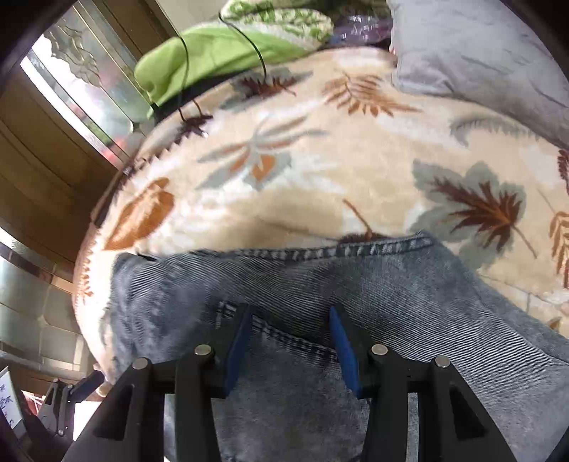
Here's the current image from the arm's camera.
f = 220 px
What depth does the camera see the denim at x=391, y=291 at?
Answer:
121 mm
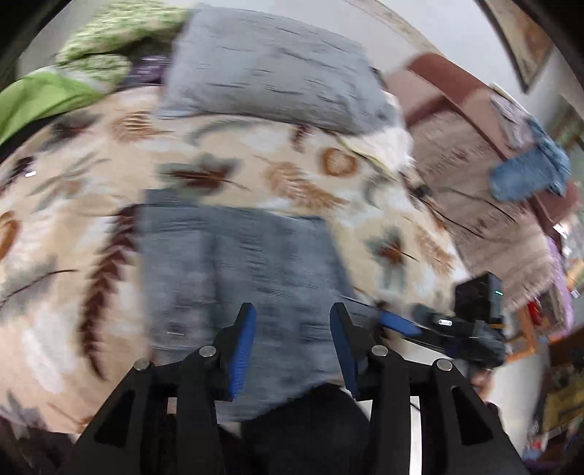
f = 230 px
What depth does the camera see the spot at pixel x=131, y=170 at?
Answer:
277 mm
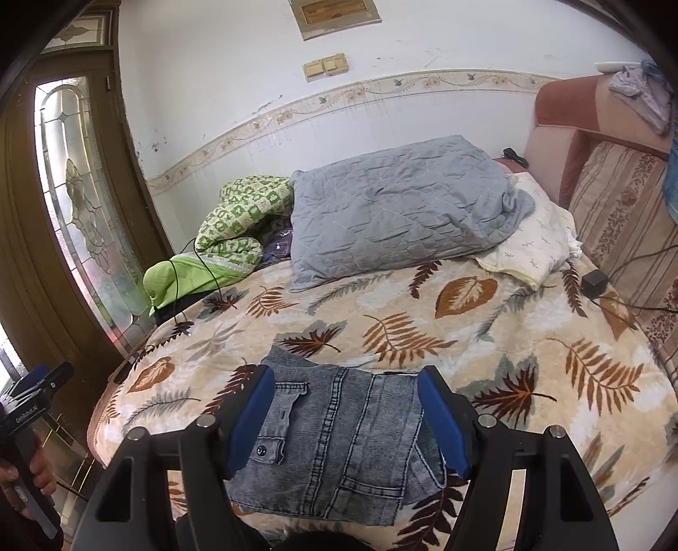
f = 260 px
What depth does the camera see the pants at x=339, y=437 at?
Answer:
262 mm
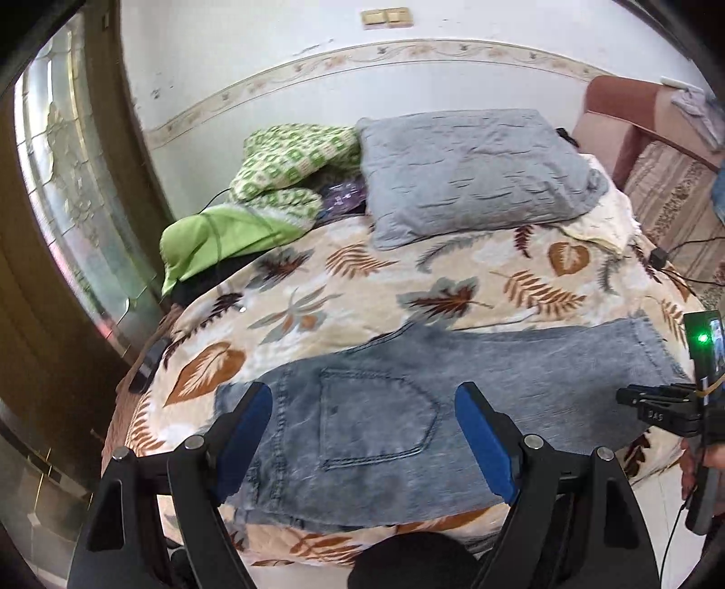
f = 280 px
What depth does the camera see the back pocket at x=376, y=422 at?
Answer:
271 mm
